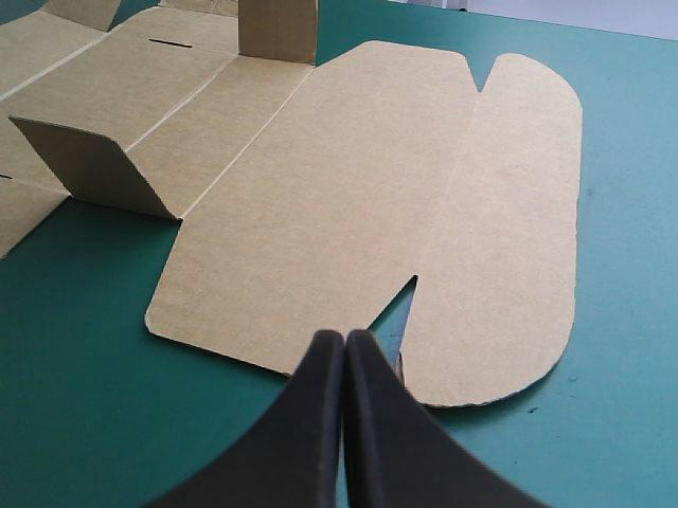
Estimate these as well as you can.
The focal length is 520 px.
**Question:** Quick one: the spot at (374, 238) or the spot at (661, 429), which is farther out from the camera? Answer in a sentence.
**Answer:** Of the two, the spot at (661, 429) and the spot at (374, 238), the farther is the spot at (374, 238).

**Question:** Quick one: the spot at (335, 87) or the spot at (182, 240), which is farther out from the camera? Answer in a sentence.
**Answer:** Of the two, the spot at (182, 240) and the spot at (335, 87), the farther is the spot at (335, 87).

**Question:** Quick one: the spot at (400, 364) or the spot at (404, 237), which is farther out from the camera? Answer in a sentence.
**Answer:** Of the two, the spot at (404, 237) and the spot at (400, 364), the farther is the spot at (404, 237).

